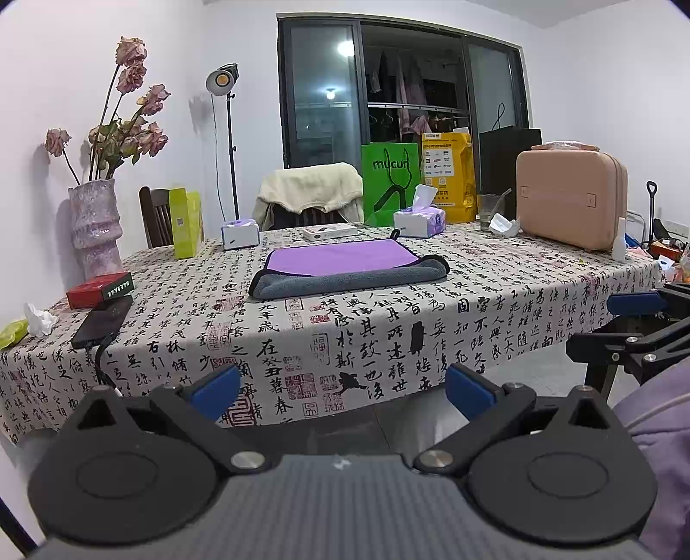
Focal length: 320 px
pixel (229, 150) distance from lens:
1.90 metres.
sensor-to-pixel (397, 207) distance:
1.00 metres.
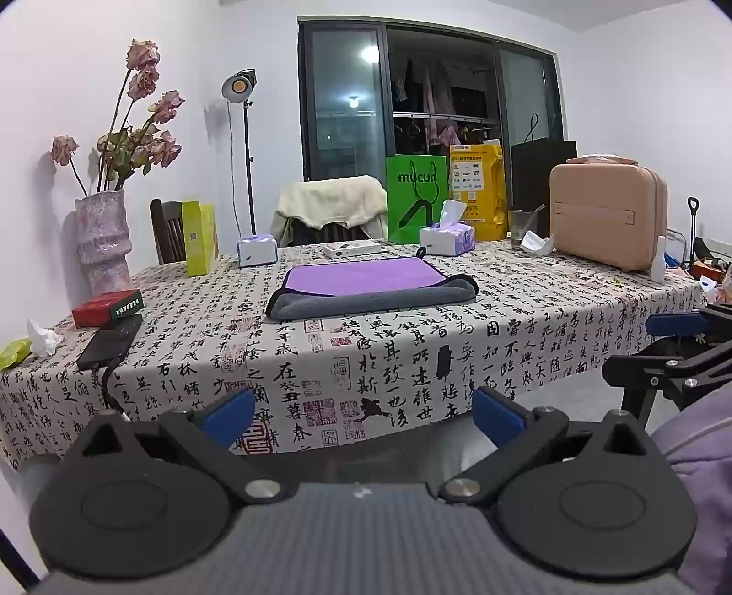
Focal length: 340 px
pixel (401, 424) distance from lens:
0.40 metres.
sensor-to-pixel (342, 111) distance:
2.26 metres.
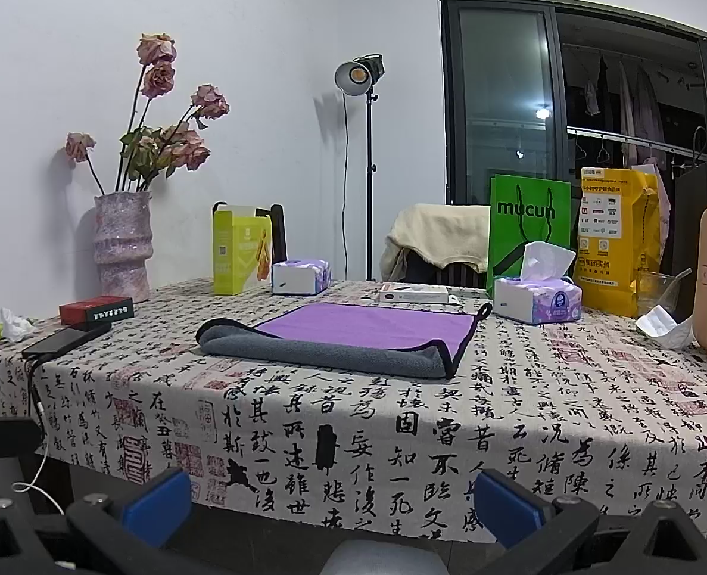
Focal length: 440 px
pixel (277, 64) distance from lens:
1.67 metres.
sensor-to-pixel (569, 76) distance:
3.08 metres.
